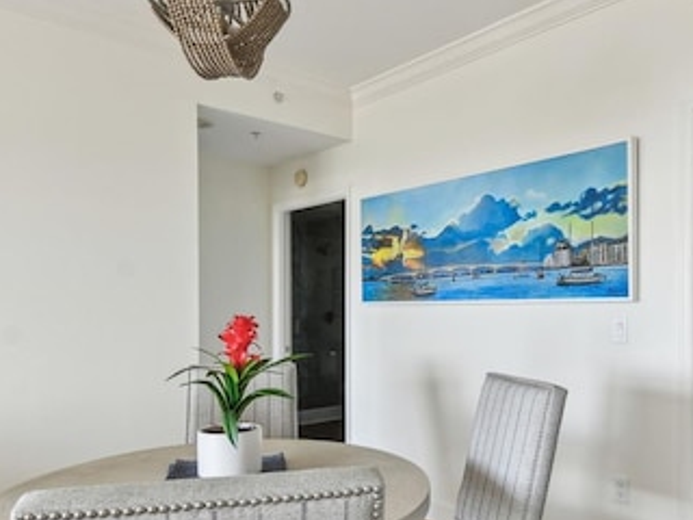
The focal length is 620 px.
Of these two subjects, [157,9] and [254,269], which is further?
[254,269]

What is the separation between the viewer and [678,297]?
2410 millimetres

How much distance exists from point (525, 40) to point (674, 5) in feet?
2.37

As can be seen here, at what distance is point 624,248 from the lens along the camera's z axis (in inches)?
102

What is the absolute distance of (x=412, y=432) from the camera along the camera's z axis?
3581 mm

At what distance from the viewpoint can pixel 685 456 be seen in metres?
2.35

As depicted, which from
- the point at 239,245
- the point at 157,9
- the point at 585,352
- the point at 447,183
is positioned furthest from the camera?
the point at 239,245

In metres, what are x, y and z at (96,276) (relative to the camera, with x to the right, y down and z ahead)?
(-1.18, 0.09, 3.00)

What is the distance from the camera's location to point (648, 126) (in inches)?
101

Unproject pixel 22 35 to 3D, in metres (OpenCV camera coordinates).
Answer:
(-1.43, -0.99, 2.90)

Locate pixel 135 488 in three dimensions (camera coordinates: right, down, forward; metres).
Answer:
(-0.29, 0.31, 0.84)

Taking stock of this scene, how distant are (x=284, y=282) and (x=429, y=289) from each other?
1504 millimetres

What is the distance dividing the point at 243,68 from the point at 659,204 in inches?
70.7

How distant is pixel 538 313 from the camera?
2939mm

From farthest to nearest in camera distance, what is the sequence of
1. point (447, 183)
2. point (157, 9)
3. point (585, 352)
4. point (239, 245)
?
point (239, 245), point (447, 183), point (585, 352), point (157, 9)

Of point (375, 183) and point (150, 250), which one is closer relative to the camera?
point (150, 250)

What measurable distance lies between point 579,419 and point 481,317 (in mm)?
719

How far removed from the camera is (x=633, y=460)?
8.34ft

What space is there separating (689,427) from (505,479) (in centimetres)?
109

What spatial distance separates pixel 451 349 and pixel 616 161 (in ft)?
4.26

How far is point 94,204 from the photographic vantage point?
3.02 m

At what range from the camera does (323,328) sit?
16.5ft

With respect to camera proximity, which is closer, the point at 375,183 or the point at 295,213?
the point at 375,183
